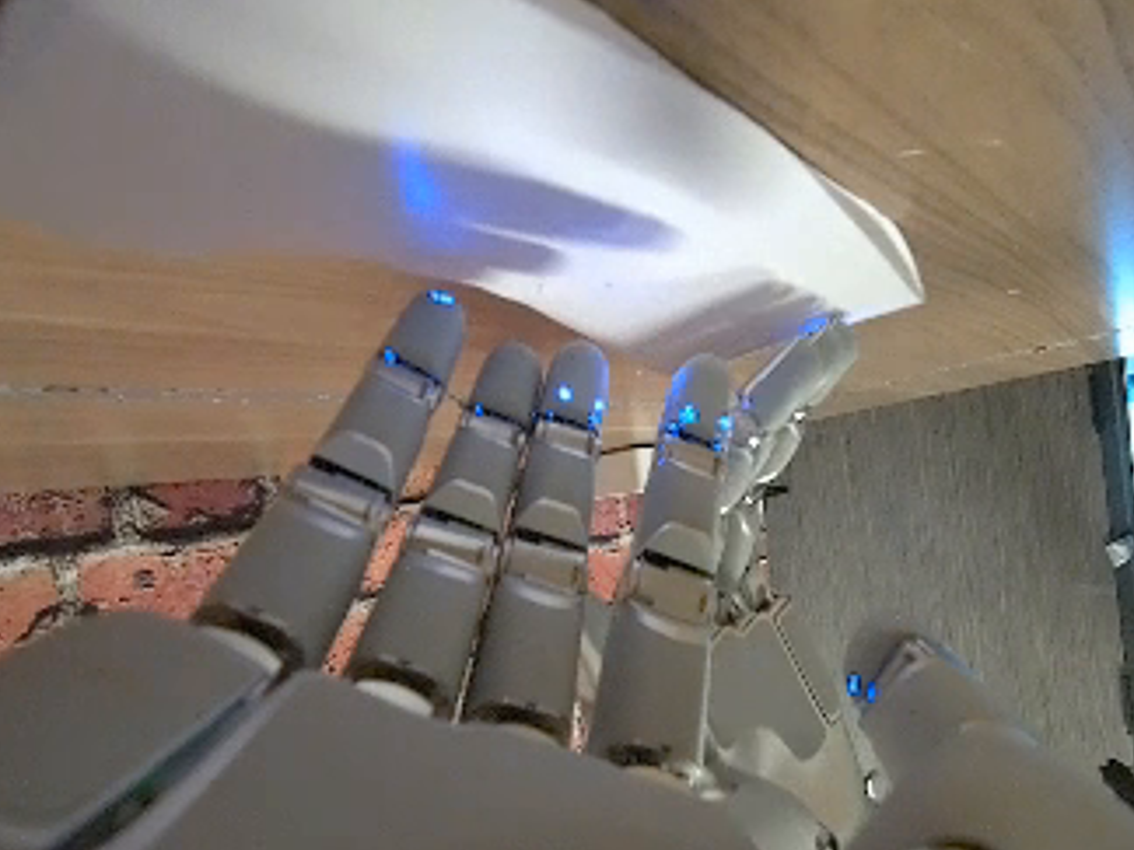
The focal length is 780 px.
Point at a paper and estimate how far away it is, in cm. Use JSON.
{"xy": [295, 75], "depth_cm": 10.5}
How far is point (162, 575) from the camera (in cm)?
51.2
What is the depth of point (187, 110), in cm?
10.9
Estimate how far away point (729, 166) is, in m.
0.152
